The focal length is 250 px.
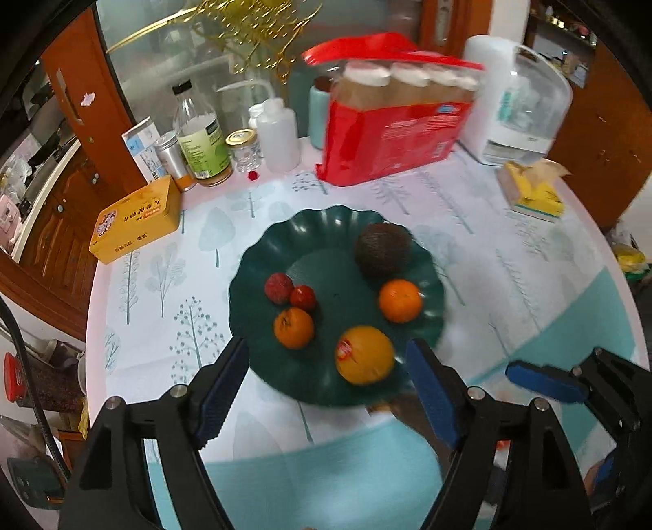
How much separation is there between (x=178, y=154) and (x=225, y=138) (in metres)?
0.086

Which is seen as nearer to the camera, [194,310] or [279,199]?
[194,310]

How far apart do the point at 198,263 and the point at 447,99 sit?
440 millimetres

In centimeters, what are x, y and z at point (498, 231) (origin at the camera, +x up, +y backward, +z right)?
(7.4, -33.7, 28.7)

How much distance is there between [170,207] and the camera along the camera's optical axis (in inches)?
13.19

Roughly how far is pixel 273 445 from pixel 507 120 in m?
0.653

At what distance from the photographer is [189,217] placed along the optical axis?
1.195ft

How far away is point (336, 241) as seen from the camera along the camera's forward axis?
31.9 centimetres

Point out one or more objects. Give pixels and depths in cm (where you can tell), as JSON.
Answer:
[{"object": "white appliance", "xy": [517, 110]}, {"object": "yellow tissue pack", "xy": [533, 191]}, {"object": "rough red fruit", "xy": [278, 286], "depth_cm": 26.7}, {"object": "avocado", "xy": [381, 250], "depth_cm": 25.9}, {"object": "dark green scalloped plate", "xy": [260, 261], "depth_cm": 29.6}, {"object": "small tomato", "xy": [303, 298], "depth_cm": 26.0}]

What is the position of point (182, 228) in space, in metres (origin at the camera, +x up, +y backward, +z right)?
(0.076, -0.353, -0.228)

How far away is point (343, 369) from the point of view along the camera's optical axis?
20.9 centimetres

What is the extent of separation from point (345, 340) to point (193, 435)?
0.568 feet

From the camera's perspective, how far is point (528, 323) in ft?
0.856

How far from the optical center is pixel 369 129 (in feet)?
0.904

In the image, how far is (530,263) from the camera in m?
0.306

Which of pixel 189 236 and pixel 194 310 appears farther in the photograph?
pixel 189 236

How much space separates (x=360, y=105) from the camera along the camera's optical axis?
0.241 metres

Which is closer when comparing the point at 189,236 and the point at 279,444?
the point at 279,444
